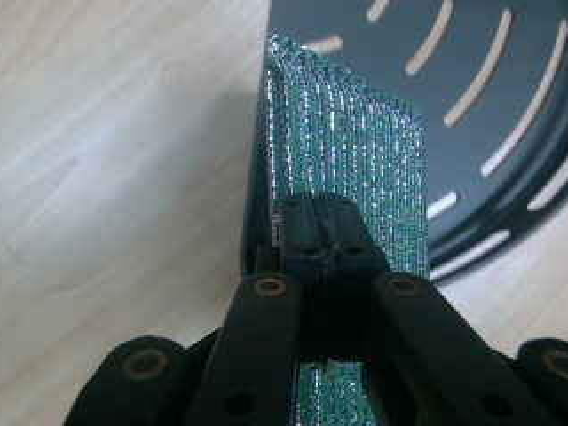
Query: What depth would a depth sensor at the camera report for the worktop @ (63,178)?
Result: roughly 8.6 inches
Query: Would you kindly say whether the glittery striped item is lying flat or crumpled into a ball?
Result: Flat.
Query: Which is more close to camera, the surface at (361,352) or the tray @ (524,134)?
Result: the surface at (361,352)
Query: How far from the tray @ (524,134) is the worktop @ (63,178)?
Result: roughly 11.2 inches
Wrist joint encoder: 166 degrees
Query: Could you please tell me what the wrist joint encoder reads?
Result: 166 degrees
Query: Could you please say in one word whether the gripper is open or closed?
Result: Closed
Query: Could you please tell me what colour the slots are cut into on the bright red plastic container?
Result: The container is dark grey, not red.
